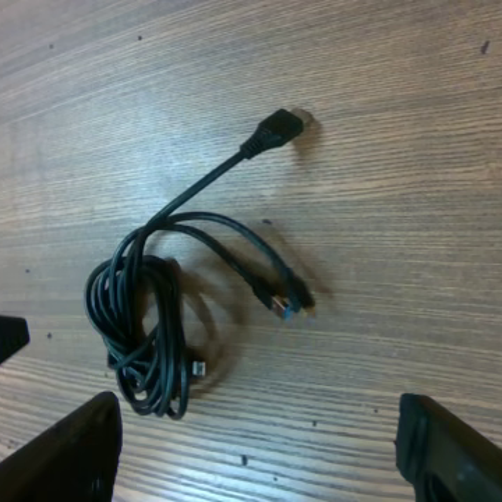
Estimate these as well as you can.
The distance from the fingertips to the plug at x=287, y=123 is 0.234 meters.
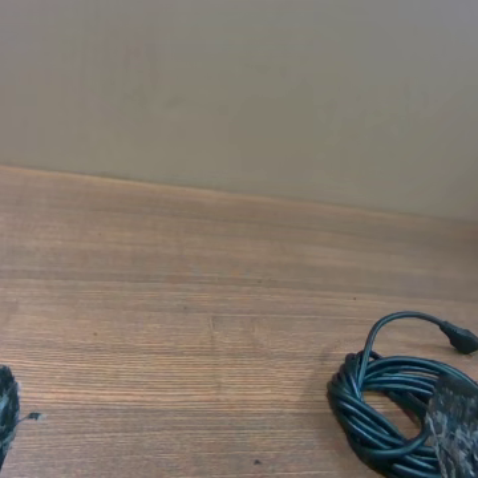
The distance from the fingertips to the plug is 0.379 meters.
